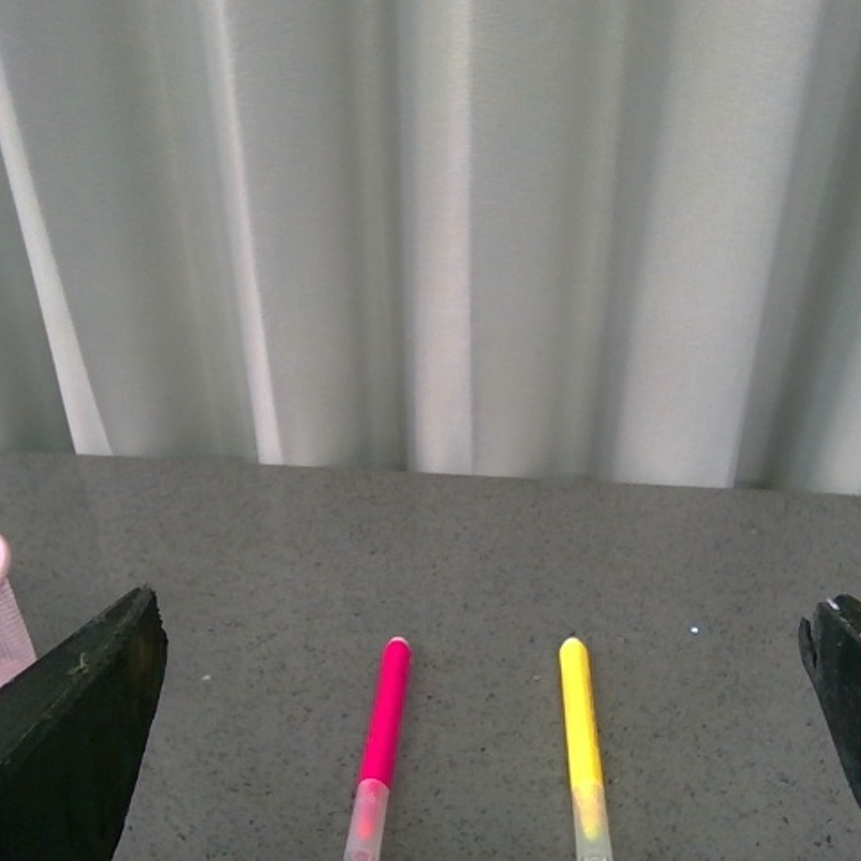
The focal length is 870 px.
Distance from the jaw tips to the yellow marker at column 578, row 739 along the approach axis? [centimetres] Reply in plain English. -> For the fingertips to be even with the yellow marker at column 578, row 739, the arm must advance 20.1 cm.
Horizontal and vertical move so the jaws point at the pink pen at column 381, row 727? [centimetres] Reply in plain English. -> To aim the arm at the pink pen at column 381, row 727, jog it 2.3 cm to the left and 26.3 cm down.
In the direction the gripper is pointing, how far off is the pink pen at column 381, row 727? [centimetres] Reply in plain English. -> Along where the gripper points, the separation between its tips and the pink pen at column 381, row 727 is 21.2 cm.
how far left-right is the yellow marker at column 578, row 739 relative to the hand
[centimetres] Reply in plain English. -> Relative to the jaws, the side-to-side position of the yellow marker at column 578, row 739 is 7.1 cm to the right.
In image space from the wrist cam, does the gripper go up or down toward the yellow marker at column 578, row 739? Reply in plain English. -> To point right at the yellow marker at column 578, row 739, the image-frame shift for the gripper is down.
